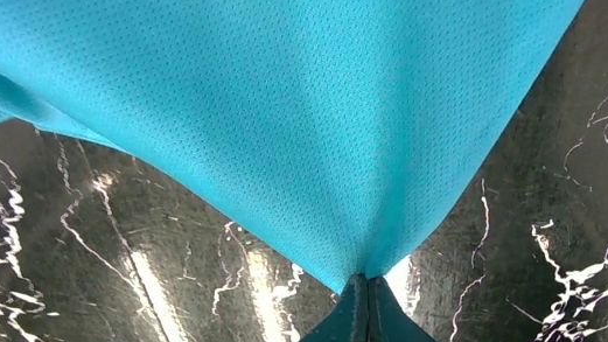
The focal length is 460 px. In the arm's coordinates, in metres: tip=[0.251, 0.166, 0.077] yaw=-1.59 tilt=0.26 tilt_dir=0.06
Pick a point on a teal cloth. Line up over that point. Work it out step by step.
Teal cloth: pixel (328, 88)
Going straight down, the gripper lands at: (368, 271)
Gap right in the image ≈ -0.013 m
Gap up in the image ≈ 0.054 m
Image right, in the arm's axes = (cos(yaw), sin(yaw)) = (cos(-1.59), sin(-1.59)) = (-0.019, -1.000)
Image up, in the arm's axes = (-sin(yaw), cos(yaw)) = (1.000, -0.019)
Move = gap right × image right + gap up × image up = -0.013 × (-0.019, -1.000) + 0.054 × (1.000, -0.019) = (0.054, 0.012) m
Goal = tip + move = (0.251, 0.166) + (0.054, 0.012) = (0.305, 0.178) m
Length of the move = √(0.054² + 0.012²) = 0.055 m
Already lined up (within 0.02 m)? 0.055 ≥ 0.02, so no
